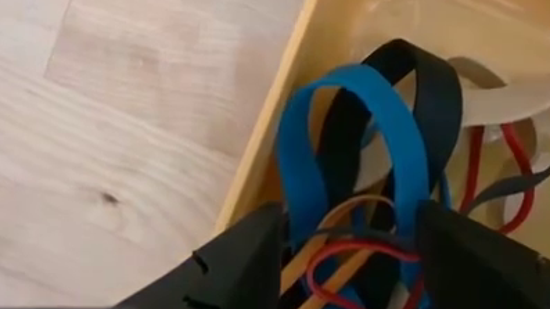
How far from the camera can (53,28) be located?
6.75 inches

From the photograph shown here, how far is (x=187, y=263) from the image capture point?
74mm

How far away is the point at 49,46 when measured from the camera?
0.566 ft

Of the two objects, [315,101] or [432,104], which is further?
[315,101]

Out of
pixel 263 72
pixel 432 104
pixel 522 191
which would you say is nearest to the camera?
pixel 432 104

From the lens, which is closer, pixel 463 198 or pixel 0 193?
pixel 463 198

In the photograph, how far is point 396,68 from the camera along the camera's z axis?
134 mm

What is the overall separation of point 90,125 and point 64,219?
0.127ft

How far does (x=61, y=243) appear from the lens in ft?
0.60

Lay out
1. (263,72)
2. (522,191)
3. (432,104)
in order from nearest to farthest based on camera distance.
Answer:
(432,104)
(522,191)
(263,72)

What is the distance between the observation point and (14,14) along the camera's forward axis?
173 millimetres

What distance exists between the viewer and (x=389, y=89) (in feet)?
0.39

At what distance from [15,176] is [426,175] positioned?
15.4 centimetres

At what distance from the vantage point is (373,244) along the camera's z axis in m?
0.13

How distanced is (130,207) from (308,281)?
0.259 ft

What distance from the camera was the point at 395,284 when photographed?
0.460 ft

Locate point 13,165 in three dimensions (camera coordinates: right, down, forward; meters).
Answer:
(-0.101, 0.004, 0.181)

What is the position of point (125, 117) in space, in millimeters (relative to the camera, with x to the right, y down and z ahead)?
(-56, -14, 172)

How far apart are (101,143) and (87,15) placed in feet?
0.16

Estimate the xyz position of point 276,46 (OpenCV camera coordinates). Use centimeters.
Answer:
(0.1, -3.9, 16.1)

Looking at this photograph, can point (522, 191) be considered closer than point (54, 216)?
Yes

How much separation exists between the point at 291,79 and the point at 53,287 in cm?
13.6

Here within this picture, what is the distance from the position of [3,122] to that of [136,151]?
0.05m
